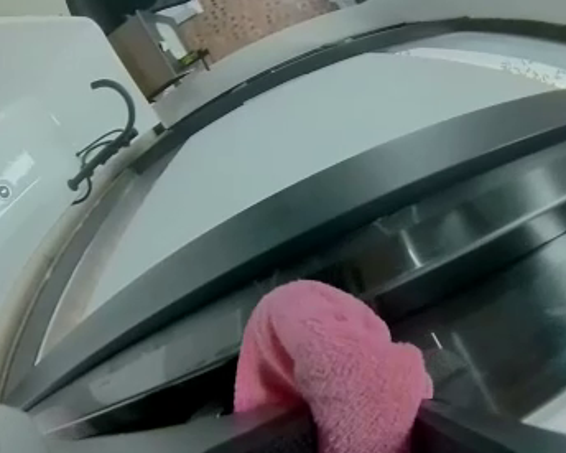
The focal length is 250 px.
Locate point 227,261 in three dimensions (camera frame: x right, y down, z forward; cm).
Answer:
(-3.4, 2.0, 15.6)

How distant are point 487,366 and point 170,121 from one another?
8.770ft

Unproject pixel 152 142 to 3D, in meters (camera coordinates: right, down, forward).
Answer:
(-0.890, -0.570, 1.693)

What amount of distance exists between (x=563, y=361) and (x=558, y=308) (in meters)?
0.029

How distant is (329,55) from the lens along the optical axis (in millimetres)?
1376

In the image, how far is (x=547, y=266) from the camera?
3.38 inches

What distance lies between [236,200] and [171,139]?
1383mm

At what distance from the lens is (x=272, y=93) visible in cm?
125.8

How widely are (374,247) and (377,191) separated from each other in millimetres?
34

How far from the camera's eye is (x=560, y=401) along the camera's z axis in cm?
4.8

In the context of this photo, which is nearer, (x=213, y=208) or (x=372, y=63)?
(x=213, y=208)

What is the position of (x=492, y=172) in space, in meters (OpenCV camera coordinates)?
(0.115, -0.037, 0.109)

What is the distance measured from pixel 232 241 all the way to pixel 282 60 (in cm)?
250.5

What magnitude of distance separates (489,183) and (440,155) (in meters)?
0.034

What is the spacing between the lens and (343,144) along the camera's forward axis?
17.40 inches

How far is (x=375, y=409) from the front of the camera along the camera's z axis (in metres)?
0.061

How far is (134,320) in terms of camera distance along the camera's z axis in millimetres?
176

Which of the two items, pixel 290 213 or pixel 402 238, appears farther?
pixel 290 213

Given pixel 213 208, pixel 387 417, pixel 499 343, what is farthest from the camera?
pixel 213 208

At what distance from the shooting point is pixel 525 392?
5.8 centimetres

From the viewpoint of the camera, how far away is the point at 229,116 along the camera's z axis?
1314 millimetres

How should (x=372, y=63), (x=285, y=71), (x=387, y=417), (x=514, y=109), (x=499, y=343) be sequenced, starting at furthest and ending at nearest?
(x=285, y=71), (x=372, y=63), (x=514, y=109), (x=499, y=343), (x=387, y=417)

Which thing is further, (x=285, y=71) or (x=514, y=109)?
(x=285, y=71)
